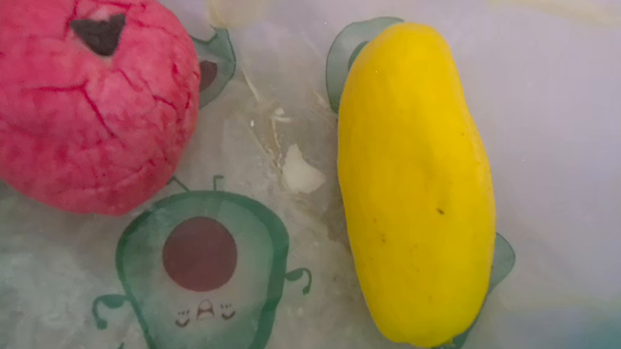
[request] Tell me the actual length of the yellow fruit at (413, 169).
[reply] Best guess, 101 mm.
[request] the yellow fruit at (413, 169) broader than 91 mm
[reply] No
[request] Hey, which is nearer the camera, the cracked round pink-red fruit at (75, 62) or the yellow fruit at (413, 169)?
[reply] I'd say the cracked round pink-red fruit.
